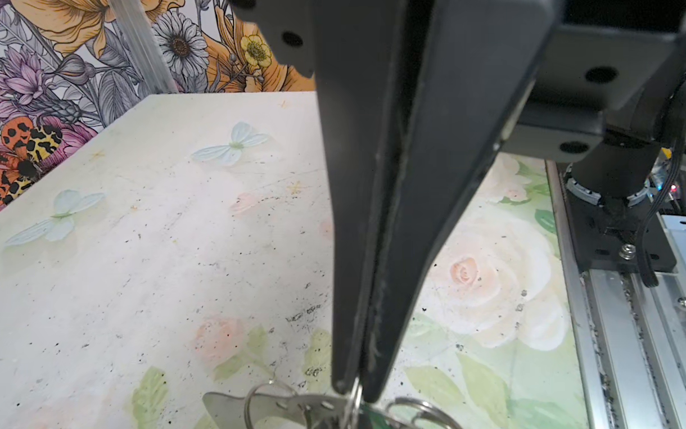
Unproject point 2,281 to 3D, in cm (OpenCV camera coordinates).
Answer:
(-39.0, 7.3, 43.7)

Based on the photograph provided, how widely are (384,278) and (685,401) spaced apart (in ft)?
0.949

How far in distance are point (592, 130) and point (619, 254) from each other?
279mm

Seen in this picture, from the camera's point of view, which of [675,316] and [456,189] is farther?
[675,316]

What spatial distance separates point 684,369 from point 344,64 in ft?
1.055

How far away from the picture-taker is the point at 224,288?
0.375m

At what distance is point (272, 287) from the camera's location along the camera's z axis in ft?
1.203

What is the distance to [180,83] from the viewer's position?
2.833 ft

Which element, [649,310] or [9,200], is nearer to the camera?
[649,310]

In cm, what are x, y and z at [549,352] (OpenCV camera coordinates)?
(15.5, 9.7, 27.9)

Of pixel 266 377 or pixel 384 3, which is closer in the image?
pixel 384 3

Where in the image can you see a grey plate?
(236, 418)

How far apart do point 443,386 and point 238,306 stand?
0.195 m

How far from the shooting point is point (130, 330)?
14.01 inches

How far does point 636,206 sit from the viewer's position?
0.354 m

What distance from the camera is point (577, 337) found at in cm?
28.5

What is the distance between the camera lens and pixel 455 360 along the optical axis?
285 millimetres

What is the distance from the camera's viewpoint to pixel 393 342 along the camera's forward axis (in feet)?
0.271
